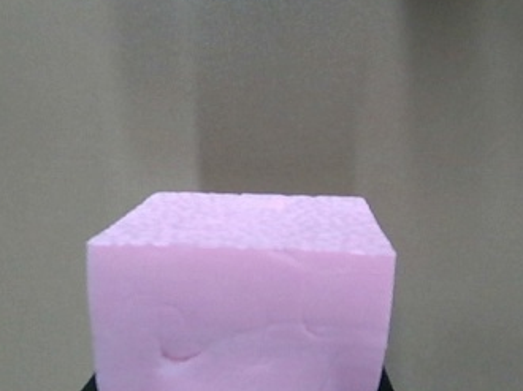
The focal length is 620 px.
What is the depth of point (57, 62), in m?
0.24
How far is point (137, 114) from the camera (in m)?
0.24
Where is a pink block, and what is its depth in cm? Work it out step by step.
Pixel: (241, 307)
Edges: (95, 363), (382, 363)
Apparent size = 382 − 95 = 287 px
True size ≈ 5.7 cm
Distance from the camera = focal length × true size / apparent size = 620 × 5.7 / 287 = 12.3 cm
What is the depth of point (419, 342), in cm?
24.9
